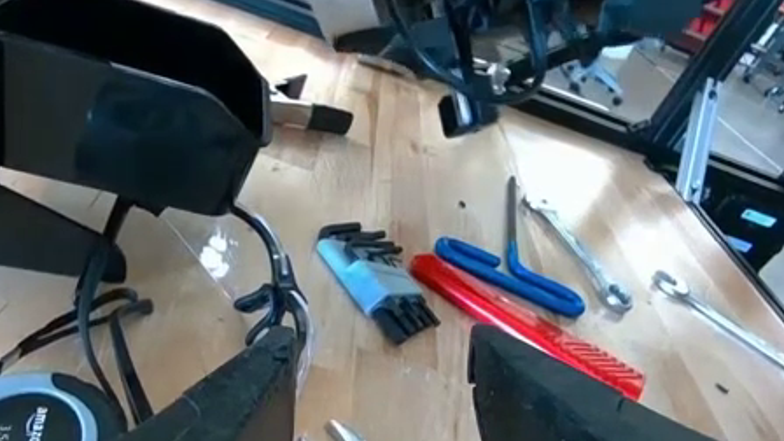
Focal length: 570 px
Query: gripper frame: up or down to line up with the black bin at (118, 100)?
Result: up
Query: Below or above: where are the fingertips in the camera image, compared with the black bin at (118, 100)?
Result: below
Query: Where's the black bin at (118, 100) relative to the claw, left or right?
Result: left
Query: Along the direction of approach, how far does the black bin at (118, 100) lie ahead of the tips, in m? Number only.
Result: 0.104
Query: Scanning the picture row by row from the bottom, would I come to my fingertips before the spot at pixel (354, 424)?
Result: no
